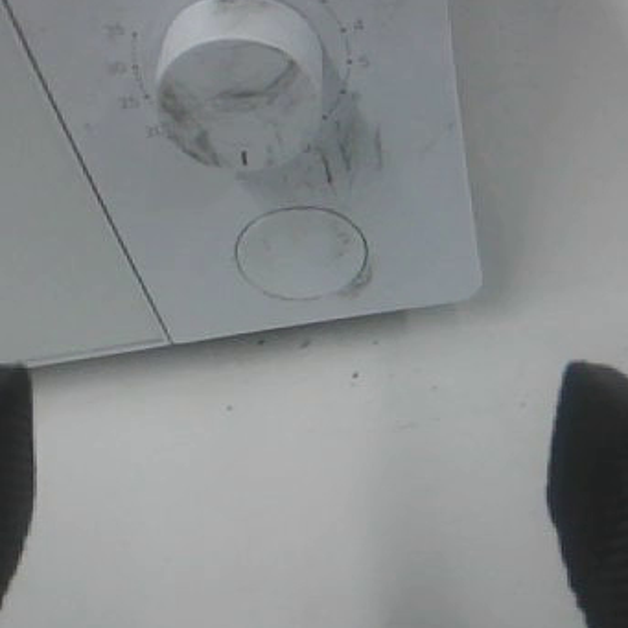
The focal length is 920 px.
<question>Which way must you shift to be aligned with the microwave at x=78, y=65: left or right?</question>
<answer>left</answer>
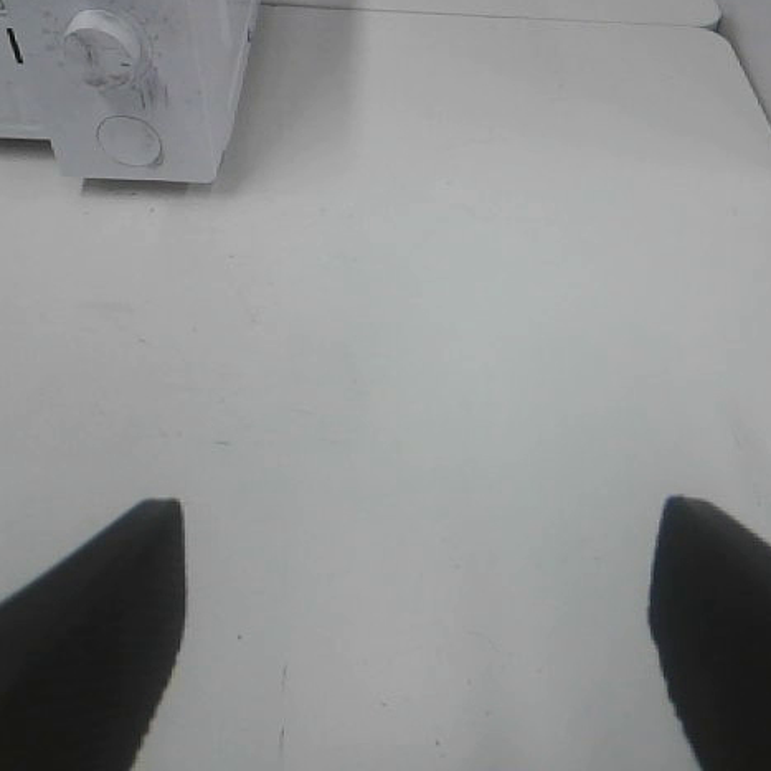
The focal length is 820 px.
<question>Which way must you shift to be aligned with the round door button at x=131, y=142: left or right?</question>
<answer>left</answer>
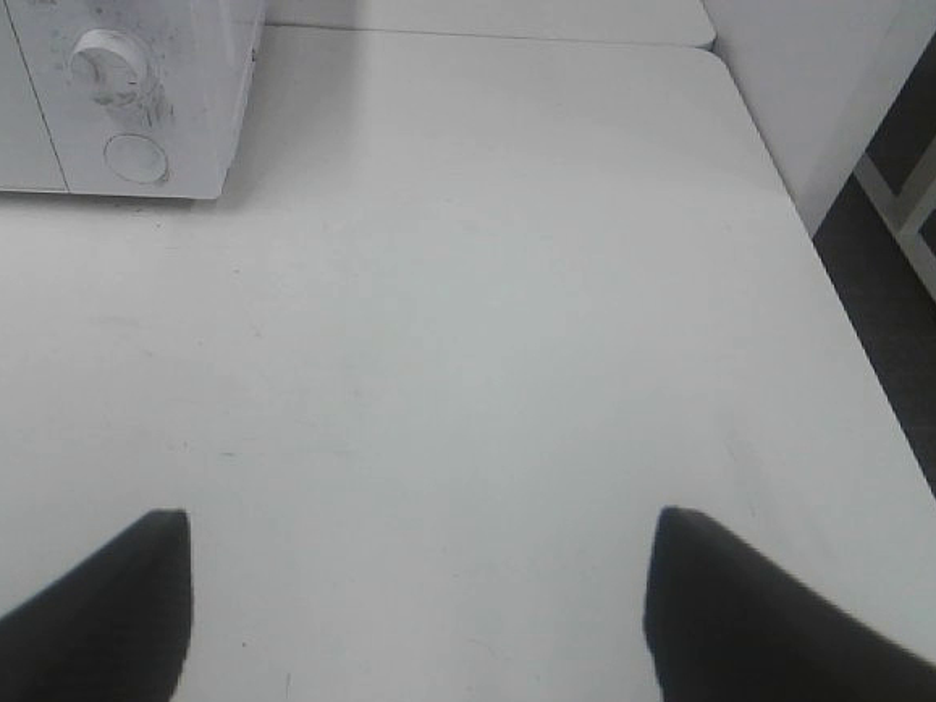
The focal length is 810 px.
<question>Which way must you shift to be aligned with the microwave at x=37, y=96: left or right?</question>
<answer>left</answer>
